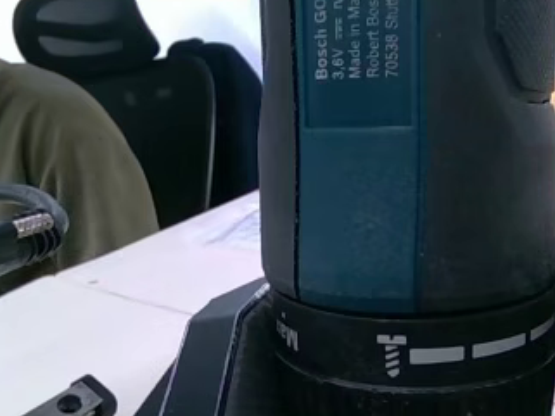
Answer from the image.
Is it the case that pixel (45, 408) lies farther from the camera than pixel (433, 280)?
yes
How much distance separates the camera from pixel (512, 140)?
7.0 cm
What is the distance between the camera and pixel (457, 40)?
6.7 cm
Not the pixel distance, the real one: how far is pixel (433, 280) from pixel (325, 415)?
2.1 cm
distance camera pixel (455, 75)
6.7 cm
